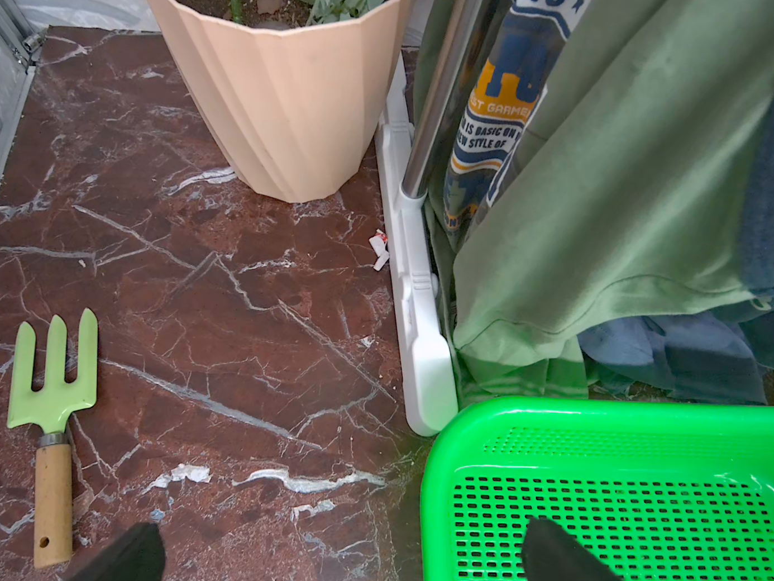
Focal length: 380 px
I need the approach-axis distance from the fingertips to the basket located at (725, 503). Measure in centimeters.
Approximately 16.4 cm

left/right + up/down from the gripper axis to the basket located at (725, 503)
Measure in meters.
0.334 m to the right, 0.186 m down

